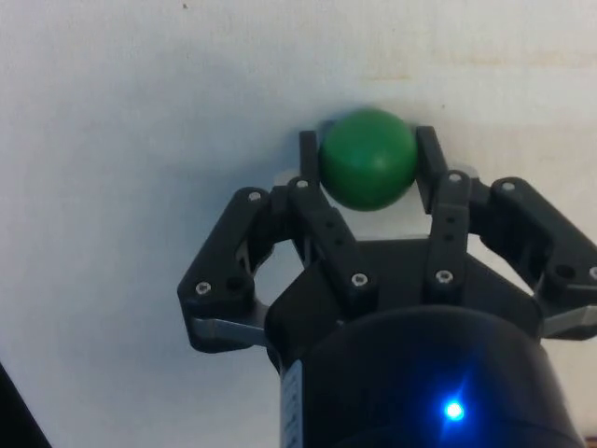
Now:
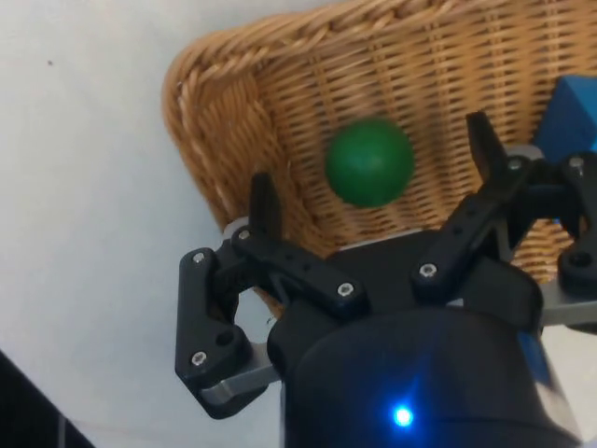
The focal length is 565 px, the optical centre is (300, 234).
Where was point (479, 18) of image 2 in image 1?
out of view
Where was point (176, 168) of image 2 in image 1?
out of view
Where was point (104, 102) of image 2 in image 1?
out of view
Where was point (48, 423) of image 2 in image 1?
out of view
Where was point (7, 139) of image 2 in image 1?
out of view
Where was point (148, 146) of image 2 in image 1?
out of view
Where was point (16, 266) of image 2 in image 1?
out of view
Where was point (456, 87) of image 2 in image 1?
out of view
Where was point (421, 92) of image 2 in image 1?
out of view
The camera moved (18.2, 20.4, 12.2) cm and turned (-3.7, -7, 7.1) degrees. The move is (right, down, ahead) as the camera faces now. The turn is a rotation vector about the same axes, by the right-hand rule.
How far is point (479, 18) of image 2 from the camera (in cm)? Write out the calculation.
Match in image 1: out of view, so can't triangulate
Depth by eye ≈ 25.5 cm
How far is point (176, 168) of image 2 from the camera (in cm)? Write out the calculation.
Match in image 1: out of view, so can't triangulate
Depth by eye ≈ 33.1 cm
